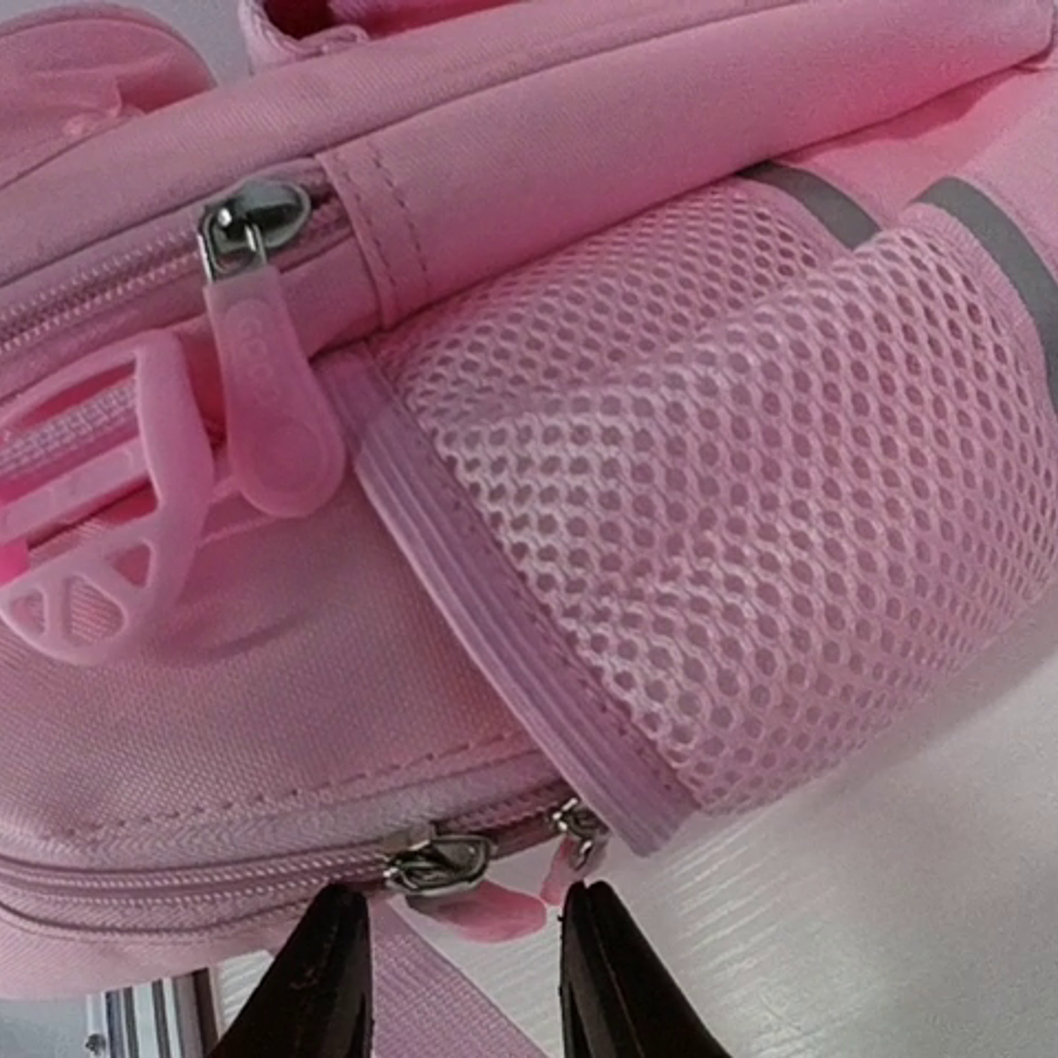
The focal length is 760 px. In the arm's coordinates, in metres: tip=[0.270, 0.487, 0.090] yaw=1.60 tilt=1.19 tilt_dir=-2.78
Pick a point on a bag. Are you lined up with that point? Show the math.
Bag: pixel (600, 567)
Going straight down, the gripper lands at: (722, 928)
Error right in the picture ≈ 0.030 m (as if seen from straight overhead; perspective puts the point's pixel left of the landing spot)
Error up in the picture ≈ 0.034 m
Picture right, in the arm's axes = (cos(yaw), sin(yaw)) = (cos(1.60), sin(1.60)) = (-0.029, 1.000)
Picture up, in the arm's axes = (-sin(yaw), cos(yaw)) = (-1.000, -0.029)
Move = error right × picture right + error up × picture up = 0.030 × (-0.029, 1.000) + 0.034 × (-1.000, -0.029) = (-0.035, 0.029) m
New position = tip + move = (0.270, 0.487) + (-0.035, 0.029) = (0.235, 0.516) m
Distance to move = √((-0.035)² + 0.029²) = 0.045 m
Lined up (within 0.02 m)? 0.045 ≥ 0.02, so no
